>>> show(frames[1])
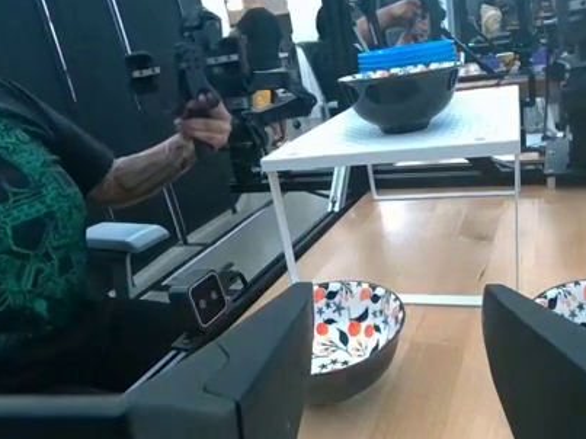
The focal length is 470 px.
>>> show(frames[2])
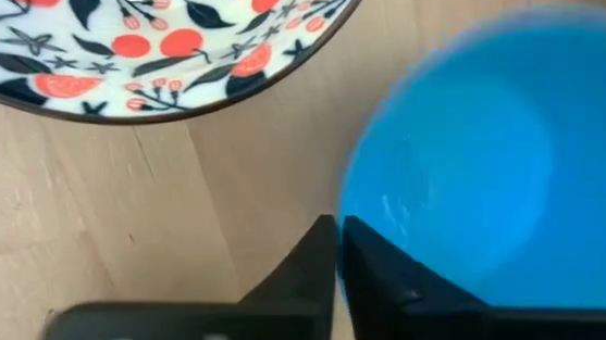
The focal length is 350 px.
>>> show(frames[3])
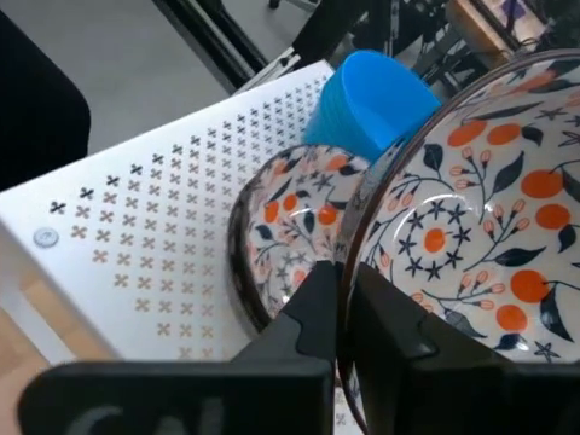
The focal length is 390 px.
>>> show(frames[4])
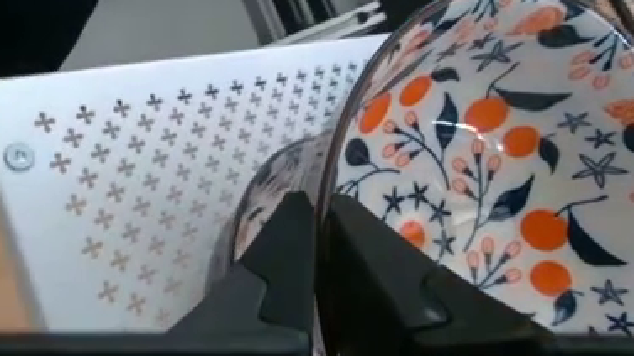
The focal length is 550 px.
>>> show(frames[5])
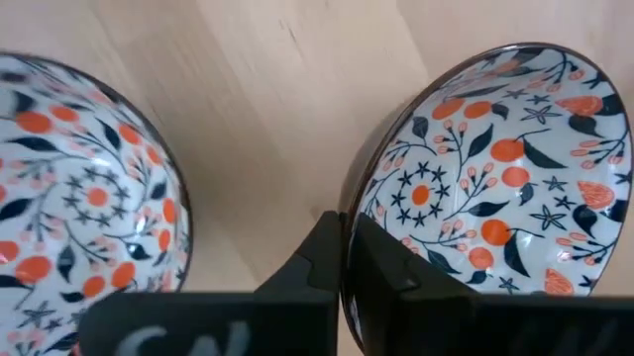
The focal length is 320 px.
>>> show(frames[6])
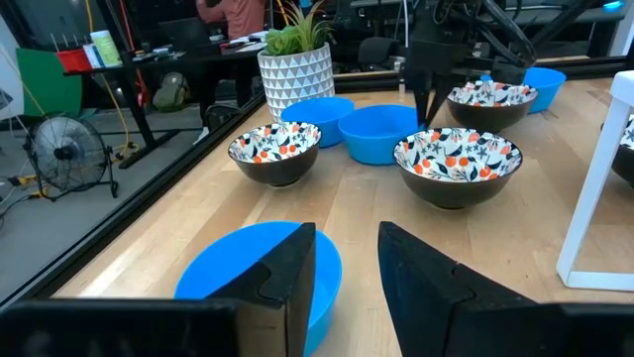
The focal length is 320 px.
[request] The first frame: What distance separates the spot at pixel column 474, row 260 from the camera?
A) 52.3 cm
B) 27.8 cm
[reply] A
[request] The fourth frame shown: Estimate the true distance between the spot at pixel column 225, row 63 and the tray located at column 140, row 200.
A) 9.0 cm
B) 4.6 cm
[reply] A
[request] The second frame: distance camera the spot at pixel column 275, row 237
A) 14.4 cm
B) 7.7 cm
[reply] A
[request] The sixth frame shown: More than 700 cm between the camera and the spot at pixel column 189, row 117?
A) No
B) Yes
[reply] A
